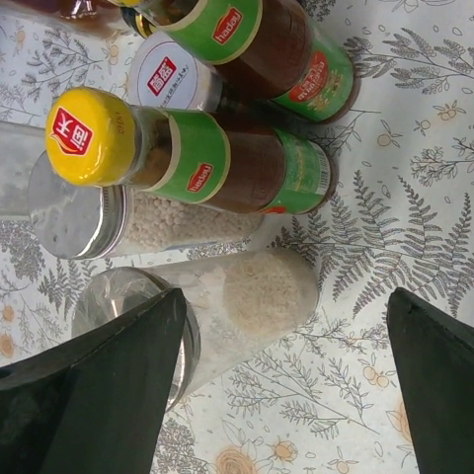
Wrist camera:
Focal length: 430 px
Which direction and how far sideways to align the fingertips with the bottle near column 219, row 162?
Left: 1.1in.
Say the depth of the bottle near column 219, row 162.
Approximately 7.4in.
